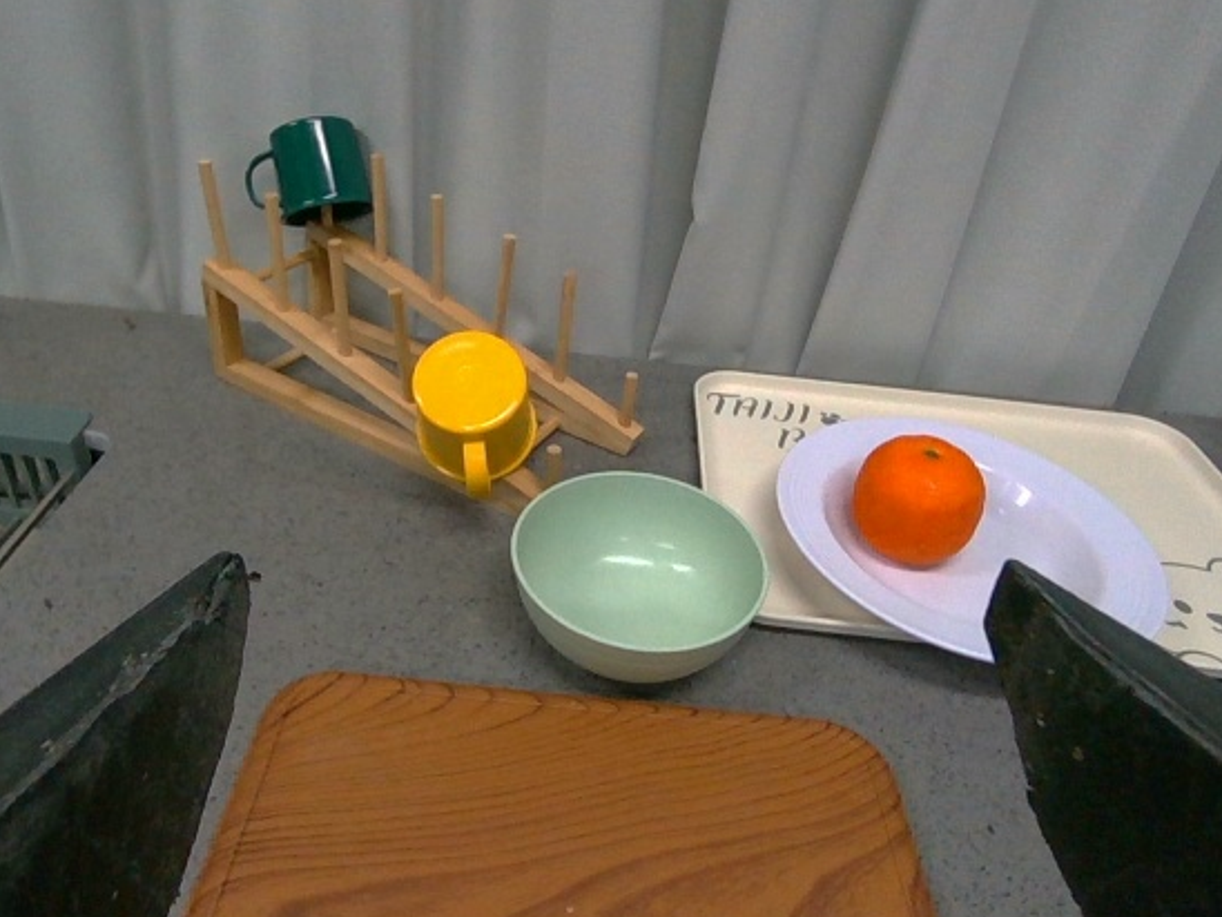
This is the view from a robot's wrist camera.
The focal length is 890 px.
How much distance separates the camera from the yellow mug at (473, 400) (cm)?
~51.2 cm

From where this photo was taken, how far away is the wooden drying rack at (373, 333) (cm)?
~75.8 cm

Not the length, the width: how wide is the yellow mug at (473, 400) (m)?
~0.069 m

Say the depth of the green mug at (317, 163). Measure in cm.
~67.8 cm

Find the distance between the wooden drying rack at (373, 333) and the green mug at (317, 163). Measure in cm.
~14.8 cm

